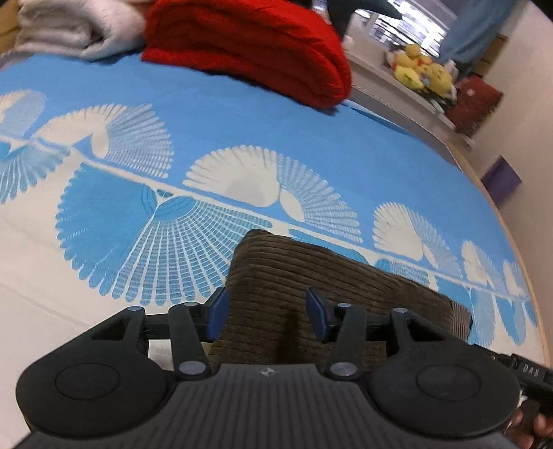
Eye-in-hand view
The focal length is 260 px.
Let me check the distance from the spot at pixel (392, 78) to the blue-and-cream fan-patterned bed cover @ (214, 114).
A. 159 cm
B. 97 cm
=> B
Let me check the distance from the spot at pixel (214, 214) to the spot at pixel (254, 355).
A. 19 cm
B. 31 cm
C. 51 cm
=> A
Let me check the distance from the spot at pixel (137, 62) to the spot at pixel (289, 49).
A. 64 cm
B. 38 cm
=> B
